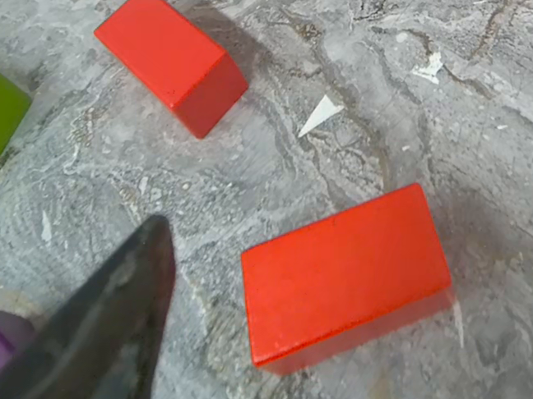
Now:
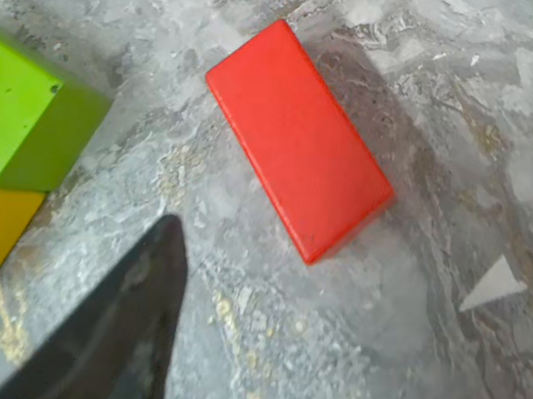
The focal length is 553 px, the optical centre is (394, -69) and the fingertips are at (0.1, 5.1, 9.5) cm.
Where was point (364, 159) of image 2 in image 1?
[221, 55]
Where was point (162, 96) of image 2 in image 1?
[71, 83]
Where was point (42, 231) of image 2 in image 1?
out of view
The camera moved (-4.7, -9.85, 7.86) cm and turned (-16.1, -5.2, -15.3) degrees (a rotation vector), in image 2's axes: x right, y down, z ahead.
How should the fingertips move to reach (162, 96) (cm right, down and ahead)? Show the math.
Match in image 1: (71, 83)
Lens distortion: small
With the camera's turn undone = (71, 83) rotated by (16.1, 5.2, 15.3) degrees = (133, -155)
Disparity in y = -155 - 96 = -251 px
Pixels from centre = -155 - (-69) = -86 px
Depth = (focal length * move down - pixels from centre * move ahead) / disparity = (553 * (-9.85) - (-86) * 7.86) / (-251) = (-5447.05 - (-675.96)) / (-251) = -4771.09 / (-251) = 19.0 cm
Right of the camera ~ -8.0 cm
Down from the camera ~ 5.3 cm
From the fingertips = (right, down, depth) - fingertips = (-8.0, 5.3, 19.0) - (0.1, 5.1, 9.5) = (-8.1, 0.2, 9.5) cm
If I closed now, would that point be between the fingertips? no
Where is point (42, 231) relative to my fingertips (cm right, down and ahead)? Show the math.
Match in image 1: out of view, so can't triangulate
Estimated depth ~ 17.3 cm
Right of the camera ~ -11.0 cm
Down from the camera ~ 8.8 cm
From the fingertips = (right, down, depth) - fingertips = (-11.0, 8.8, 17.3) - (0.1, 5.1, 9.5) = (-11.1, 3.7, 7.8) cm
If I closed now, would that point be between the fingertips? no
